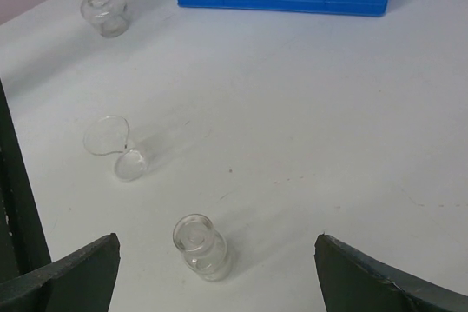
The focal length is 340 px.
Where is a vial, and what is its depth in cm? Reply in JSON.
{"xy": [201, 245], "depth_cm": 29.5}
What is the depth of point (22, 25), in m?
0.670
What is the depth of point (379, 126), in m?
0.408
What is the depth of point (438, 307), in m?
0.070
